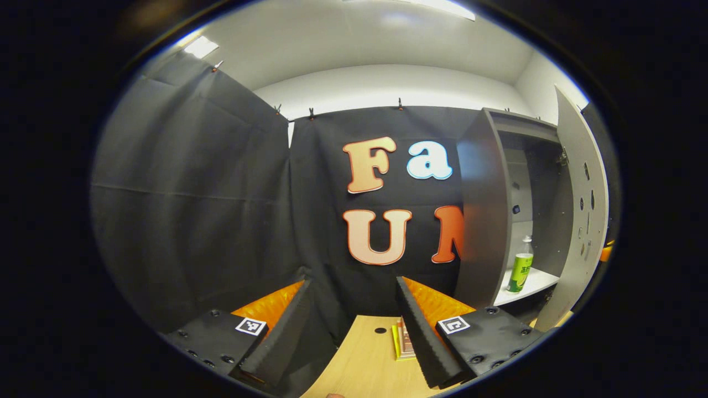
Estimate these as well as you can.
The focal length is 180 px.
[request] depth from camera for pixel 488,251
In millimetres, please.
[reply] 399 mm
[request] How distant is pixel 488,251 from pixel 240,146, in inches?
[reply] 39.6 in
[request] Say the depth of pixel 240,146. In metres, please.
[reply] 0.607 m
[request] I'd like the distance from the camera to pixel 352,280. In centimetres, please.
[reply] 88.5 cm
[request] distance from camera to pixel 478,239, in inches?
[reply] 18.8 in
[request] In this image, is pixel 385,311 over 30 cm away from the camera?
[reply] yes
